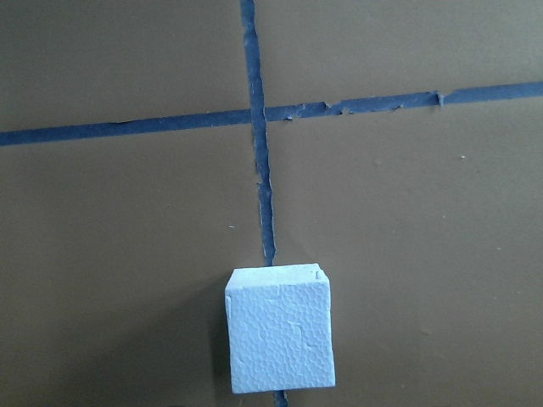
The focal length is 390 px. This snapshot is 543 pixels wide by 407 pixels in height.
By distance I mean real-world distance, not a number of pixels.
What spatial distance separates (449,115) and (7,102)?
12.26 inches

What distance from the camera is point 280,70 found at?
27.3 cm

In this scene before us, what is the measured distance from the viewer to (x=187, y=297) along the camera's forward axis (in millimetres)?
281

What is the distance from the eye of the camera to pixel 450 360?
279 mm

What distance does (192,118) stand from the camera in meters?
0.276

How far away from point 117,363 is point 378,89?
270mm

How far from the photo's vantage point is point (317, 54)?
27.3 centimetres

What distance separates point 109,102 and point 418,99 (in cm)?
21.7

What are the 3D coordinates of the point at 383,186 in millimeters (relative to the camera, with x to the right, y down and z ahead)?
(78, -11, 275)

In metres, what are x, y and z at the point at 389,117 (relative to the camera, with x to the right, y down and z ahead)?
(0.081, -0.059, 0.273)

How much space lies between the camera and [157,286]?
28.1cm

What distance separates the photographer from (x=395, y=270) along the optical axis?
27.7 cm

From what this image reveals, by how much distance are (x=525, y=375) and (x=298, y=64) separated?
0.274 m

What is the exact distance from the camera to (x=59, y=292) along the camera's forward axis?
28.2cm

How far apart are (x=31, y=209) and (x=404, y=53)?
284 millimetres

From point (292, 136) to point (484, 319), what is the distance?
0.617 feet

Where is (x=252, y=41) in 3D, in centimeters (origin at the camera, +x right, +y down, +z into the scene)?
(-1.4, -11.2, 27.3)

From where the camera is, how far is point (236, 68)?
0.898 feet

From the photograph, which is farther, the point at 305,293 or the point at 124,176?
the point at 124,176

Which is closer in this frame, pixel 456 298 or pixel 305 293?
pixel 305 293
